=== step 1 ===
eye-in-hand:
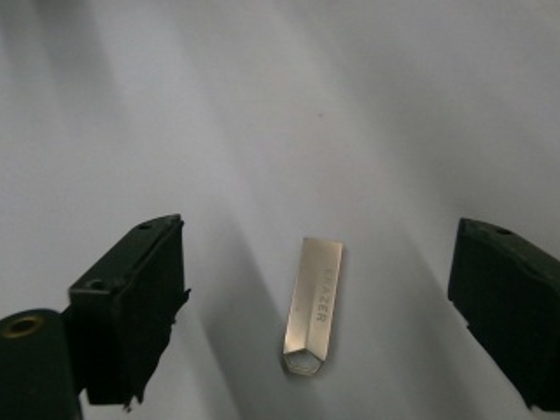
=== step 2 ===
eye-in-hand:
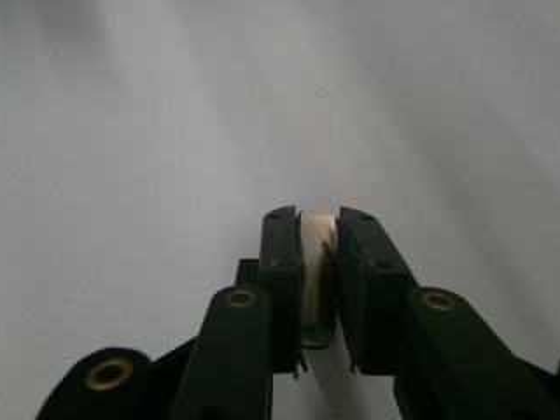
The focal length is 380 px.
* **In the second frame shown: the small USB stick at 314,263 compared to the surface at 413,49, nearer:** the small USB stick at 314,263
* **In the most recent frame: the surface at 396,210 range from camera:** 11.9cm
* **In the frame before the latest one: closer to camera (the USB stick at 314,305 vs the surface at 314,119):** the USB stick at 314,305
